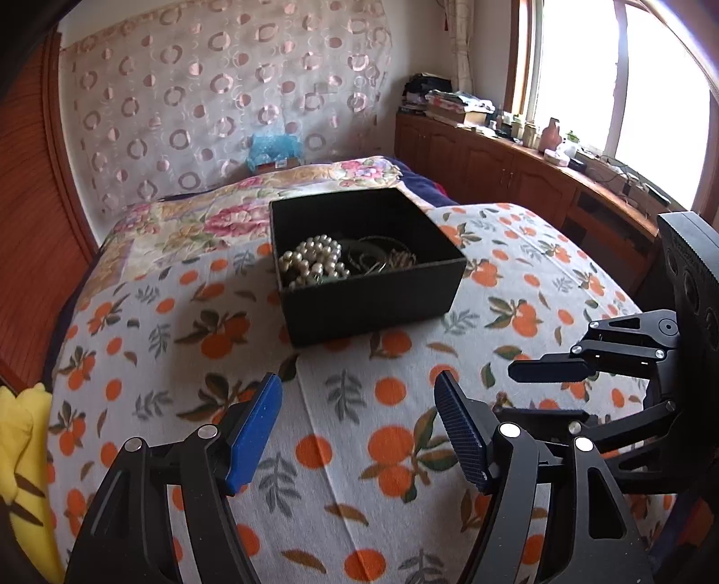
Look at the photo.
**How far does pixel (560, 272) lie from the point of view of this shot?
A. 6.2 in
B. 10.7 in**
B

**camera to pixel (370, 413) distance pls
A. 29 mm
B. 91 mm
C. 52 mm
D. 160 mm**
D

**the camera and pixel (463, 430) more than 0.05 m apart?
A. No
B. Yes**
B

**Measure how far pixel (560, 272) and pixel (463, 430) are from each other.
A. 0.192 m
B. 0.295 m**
B

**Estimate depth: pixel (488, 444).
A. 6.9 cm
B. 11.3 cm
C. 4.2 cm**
A

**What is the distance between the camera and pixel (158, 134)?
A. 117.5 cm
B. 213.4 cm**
A

